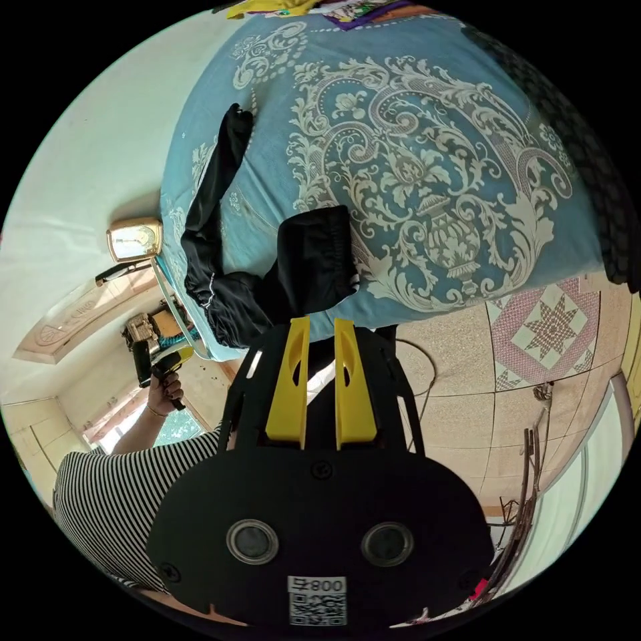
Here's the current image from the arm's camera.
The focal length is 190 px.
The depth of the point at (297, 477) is 43 millimetres.
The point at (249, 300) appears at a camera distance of 544 millimetres.
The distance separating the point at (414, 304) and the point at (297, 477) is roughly 289 millimetres.
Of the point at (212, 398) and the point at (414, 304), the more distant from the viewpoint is the point at (212, 398).
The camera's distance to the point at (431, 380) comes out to 997 millimetres.
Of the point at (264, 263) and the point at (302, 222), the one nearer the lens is the point at (302, 222).
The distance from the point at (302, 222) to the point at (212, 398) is 3900 millimetres.
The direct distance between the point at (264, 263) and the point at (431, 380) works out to 1087 millimetres.
